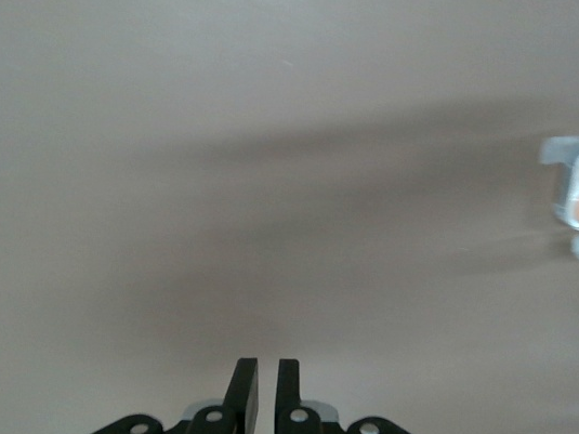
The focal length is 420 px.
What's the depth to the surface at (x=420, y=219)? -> 504 mm, roughly.
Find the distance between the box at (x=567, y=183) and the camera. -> 485 mm.
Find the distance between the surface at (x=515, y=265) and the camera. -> It's roughly 533 mm from the lens.
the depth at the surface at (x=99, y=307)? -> 521 mm or so.
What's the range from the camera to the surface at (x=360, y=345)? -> About 562 mm from the camera.
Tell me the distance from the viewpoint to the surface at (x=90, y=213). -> Close to 480 mm.
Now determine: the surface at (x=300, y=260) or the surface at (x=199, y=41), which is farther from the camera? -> I'd go with the surface at (x=300, y=260).
